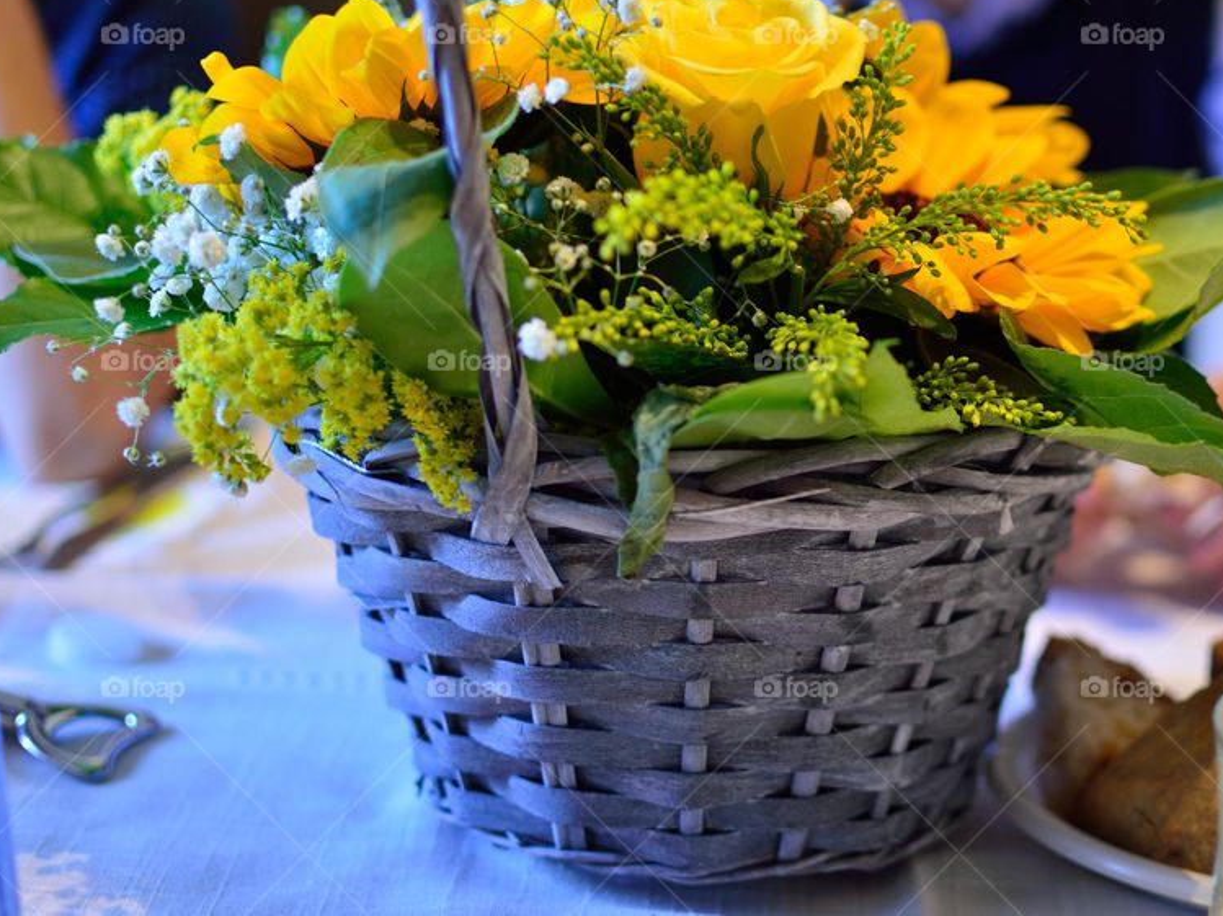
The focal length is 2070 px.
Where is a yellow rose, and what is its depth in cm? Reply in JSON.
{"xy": [751, 74], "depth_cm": 54.7}
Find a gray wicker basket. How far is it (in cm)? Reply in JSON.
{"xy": [717, 645], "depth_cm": 56.4}
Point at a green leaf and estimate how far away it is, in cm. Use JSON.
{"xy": [1179, 436], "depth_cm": 56.7}
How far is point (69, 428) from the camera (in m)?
1.009
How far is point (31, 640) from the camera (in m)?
0.761
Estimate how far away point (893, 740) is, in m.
0.601
